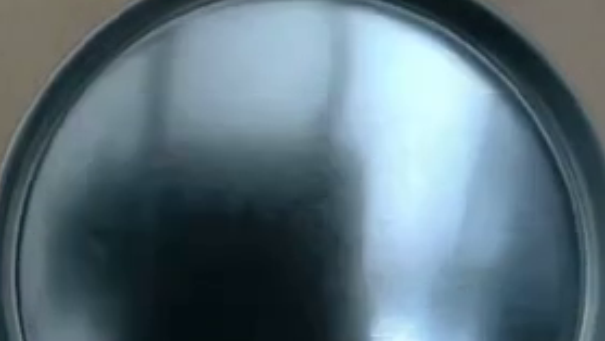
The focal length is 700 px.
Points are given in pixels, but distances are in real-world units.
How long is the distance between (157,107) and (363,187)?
0.080ft

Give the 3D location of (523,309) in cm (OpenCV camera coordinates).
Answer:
(2.4, 1.5, 7.7)

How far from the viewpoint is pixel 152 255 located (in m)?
0.075

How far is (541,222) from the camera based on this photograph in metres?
0.079

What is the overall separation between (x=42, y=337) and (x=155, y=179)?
0.021 m

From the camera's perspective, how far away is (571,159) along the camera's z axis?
80 mm

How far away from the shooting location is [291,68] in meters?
0.079

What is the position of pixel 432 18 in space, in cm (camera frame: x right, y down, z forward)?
(1.4, -1.6, 8.1)

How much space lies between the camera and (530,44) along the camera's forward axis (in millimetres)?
80

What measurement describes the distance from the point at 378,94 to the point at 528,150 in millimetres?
17

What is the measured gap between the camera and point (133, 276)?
2.94 inches

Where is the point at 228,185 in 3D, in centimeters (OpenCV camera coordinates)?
(-0.8, 0.2, 7.7)

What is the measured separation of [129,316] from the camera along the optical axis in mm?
74

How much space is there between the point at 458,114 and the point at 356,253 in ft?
0.062

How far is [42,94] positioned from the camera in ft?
0.252

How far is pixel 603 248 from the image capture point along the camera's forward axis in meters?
0.078

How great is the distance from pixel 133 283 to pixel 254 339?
0.58 inches

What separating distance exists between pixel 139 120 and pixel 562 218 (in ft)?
0.155
